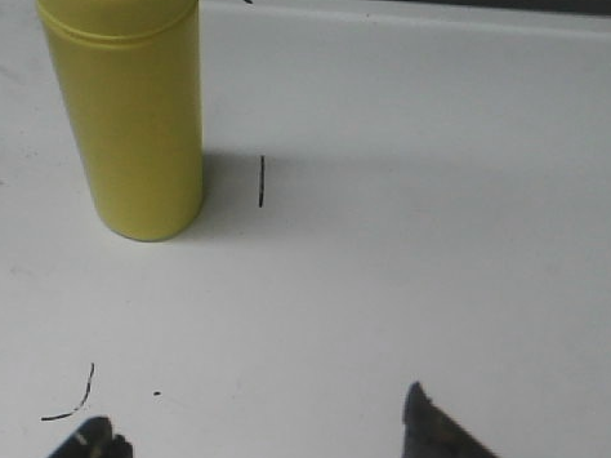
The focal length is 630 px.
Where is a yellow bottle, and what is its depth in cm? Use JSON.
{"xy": [121, 45], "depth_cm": 23.4}
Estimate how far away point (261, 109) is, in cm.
41.1
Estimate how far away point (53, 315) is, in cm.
33.6
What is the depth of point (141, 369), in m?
0.325
